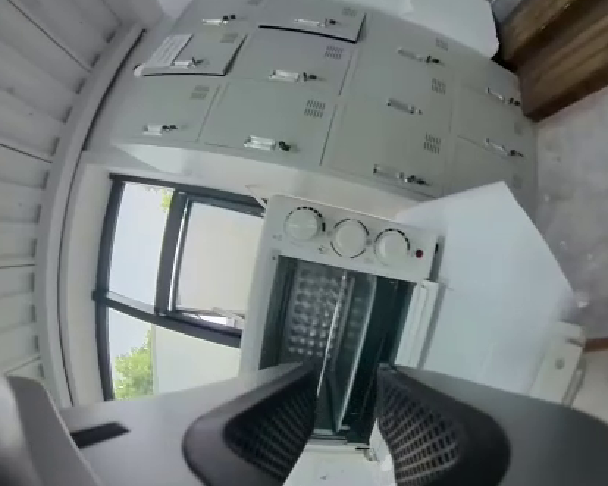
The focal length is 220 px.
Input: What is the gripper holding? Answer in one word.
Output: Nothing
Input: The knobs at pixel x=351, y=237 — depth, in cm?
Output: Approximately 28.2 centimeters.
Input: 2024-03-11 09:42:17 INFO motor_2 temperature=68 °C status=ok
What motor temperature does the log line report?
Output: The log line reports a motor temperature of 68 °C.
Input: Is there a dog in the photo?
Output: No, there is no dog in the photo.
Input: What's the depth of the spot at x=269, y=341 in this frame, in cm?
Output: 32.1 centimeters from the camera.
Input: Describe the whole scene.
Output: A gripper with two dark, textured fingers reaches toward a small white oven that appears to be open, with a row of dials on its front. Grey lockers with handles fill much of the background, and a dark-framed window shows some greenery outside. The view is strongly tilted and curved by the lens.
